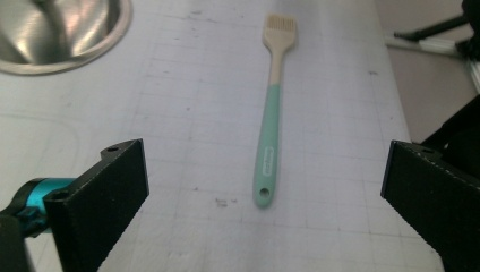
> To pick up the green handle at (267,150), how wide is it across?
0.6 inches
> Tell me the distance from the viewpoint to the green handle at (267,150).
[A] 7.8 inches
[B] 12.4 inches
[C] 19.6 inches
[A]
